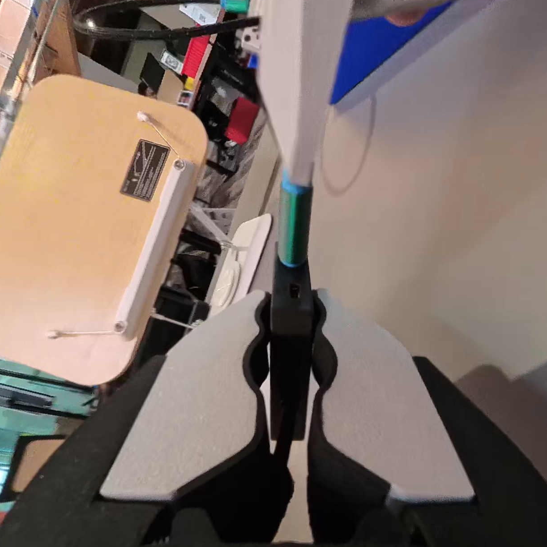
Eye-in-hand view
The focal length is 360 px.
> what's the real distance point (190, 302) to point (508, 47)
Approx. 170.7 centimetres.
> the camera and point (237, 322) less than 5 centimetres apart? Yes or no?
No.
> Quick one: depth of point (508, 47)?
Approx. 22.3 centimetres.
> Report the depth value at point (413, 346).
Approx. 19.4 centimetres.
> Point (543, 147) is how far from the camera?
Approx. 17.4 centimetres.
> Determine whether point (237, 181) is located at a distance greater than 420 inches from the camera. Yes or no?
No.
